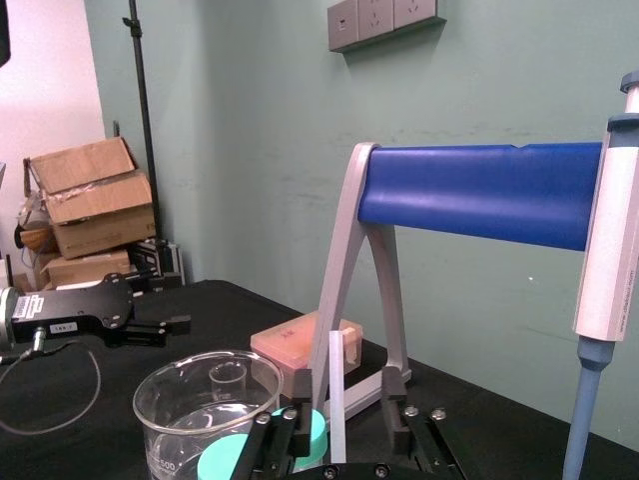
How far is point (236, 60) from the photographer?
1156mm

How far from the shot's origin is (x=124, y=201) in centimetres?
164.9

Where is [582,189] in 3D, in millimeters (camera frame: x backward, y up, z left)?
(-240, 35, -159)

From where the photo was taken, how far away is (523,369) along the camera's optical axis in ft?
2.26

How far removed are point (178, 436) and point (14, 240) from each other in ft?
8.08

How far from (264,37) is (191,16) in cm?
43.4

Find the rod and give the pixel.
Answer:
(336, 399)

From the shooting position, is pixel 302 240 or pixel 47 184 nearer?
pixel 302 240

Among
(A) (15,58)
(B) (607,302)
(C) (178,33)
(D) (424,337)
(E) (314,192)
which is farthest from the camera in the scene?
(A) (15,58)

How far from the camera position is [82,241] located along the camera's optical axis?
1629 mm

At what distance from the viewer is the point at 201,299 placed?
0.76 meters

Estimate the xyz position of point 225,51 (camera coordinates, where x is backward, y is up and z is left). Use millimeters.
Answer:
(-1191, 594, 300)

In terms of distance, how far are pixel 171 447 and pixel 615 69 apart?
2.163 feet

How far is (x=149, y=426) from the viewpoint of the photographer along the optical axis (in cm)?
21.7

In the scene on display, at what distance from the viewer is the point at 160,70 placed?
1553 mm

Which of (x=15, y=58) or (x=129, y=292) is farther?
(x=15, y=58)

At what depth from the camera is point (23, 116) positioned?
2035 mm

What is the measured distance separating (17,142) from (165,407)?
240.2cm
